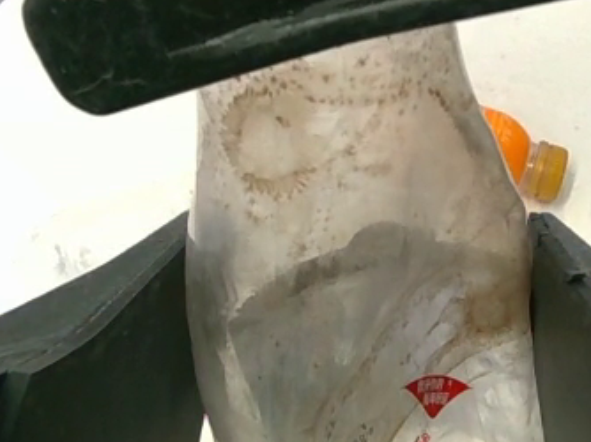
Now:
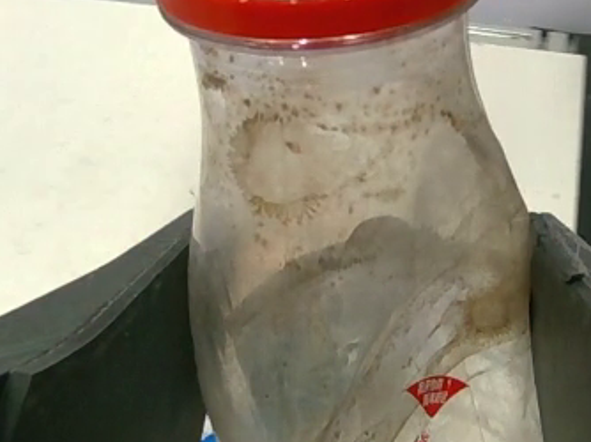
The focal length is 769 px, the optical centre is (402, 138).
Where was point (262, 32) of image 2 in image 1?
moved
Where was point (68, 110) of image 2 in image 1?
out of view
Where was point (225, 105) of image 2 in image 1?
moved
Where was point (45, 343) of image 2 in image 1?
on the gripper
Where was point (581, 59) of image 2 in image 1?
out of view
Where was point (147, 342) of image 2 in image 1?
on the gripper
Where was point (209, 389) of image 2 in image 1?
on the gripper
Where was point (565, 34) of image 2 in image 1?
out of view
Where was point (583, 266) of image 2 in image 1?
on the gripper
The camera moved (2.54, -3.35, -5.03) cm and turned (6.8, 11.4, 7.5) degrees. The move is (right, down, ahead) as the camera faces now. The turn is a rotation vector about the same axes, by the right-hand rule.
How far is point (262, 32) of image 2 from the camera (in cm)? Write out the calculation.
Same point in image 1: it moved, so can't triangulate
Estimated depth ≈ 8.0 cm
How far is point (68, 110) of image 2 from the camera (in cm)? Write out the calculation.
Same point in image 1: out of view, so can't triangulate
Estimated depth ≈ 76.1 cm
